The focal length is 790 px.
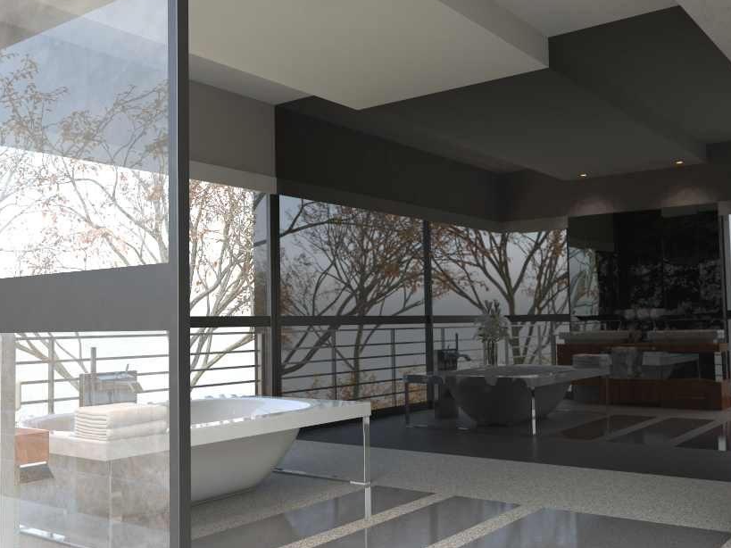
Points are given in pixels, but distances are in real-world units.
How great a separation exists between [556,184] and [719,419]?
6.12ft

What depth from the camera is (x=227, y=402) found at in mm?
5386

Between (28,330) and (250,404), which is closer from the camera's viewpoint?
(28,330)

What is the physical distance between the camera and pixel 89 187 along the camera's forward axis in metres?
4.27

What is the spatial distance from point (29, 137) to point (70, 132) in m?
0.24

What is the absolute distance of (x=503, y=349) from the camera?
574 cm

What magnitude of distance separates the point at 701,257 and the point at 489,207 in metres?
1.53

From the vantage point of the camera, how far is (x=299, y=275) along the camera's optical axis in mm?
6941

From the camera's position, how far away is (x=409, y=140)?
6304mm

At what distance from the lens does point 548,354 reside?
553 cm

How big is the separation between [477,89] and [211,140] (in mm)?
2219

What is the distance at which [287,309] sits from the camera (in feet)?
23.0

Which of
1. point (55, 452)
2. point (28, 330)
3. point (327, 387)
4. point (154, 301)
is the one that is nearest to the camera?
point (154, 301)

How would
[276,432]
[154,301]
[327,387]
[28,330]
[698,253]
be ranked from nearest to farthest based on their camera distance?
[154,301], [28,330], [276,432], [698,253], [327,387]

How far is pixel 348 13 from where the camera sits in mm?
4575

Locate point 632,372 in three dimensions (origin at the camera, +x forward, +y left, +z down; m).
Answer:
(5.19, -1.74, 0.64)

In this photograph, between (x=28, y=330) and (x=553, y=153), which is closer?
(x=28, y=330)

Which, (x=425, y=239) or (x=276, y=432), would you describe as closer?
(x=276, y=432)

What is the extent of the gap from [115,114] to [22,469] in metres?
1.79

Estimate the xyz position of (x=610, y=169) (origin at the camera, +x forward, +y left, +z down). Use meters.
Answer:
(5.33, -1.64, -0.70)

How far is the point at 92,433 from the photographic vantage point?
2.30m

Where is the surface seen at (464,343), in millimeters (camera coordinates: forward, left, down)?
(5935, -742, 518)

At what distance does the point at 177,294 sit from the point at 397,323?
5267 millimetres
